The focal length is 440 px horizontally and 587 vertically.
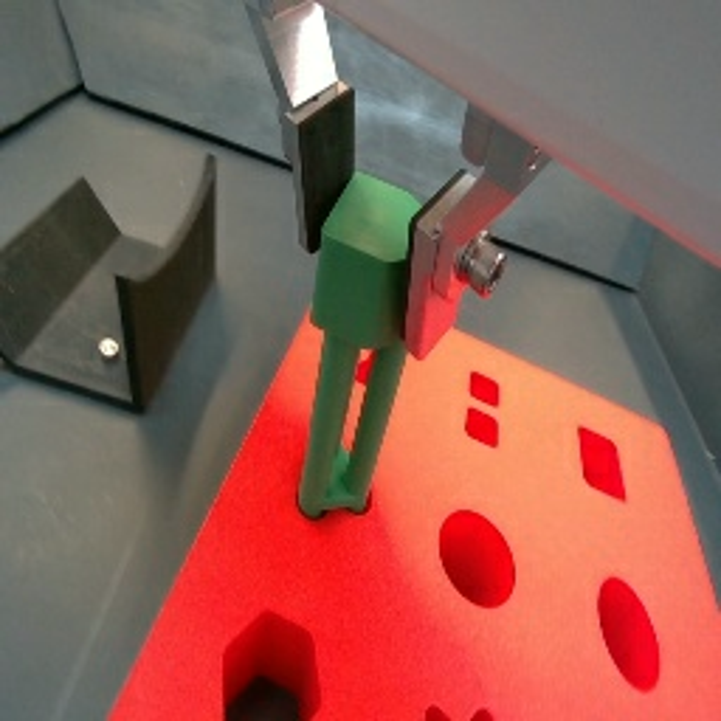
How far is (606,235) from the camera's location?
1.574 feet

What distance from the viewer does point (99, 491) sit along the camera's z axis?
0.228 metres

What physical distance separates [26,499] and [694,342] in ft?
1.675

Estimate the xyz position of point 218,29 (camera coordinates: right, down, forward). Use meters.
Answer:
(-0.147, -0.272, 0.477)

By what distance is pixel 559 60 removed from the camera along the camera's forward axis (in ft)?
0.204

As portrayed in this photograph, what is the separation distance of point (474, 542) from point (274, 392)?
0.374 feet

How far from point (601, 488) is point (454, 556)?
0.335 ft

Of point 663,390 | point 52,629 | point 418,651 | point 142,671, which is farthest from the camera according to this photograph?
point 663,390

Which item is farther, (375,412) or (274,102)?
(274,102)

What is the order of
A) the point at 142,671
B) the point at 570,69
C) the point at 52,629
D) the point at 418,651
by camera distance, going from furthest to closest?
the point at 52,629
the point at 418,651
the point at 142,671
the point at 570,69

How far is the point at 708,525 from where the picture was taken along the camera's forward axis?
1.004ft

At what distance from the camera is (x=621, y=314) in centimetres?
45.0

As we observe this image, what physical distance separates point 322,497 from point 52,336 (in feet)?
0.667

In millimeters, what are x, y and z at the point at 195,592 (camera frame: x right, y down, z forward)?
(-57, 64, 160)

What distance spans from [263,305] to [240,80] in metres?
0.244

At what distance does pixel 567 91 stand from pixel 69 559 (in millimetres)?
240

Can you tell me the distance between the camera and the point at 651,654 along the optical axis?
0.622 ft

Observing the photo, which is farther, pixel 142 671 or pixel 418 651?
pixel 418 651

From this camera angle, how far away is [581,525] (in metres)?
0.217

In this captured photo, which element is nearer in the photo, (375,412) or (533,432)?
(375,412)

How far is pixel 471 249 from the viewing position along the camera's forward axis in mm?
108

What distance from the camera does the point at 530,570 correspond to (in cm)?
19.6

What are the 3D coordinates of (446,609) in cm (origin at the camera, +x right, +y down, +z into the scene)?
(3.8, 7.6, 17.8)
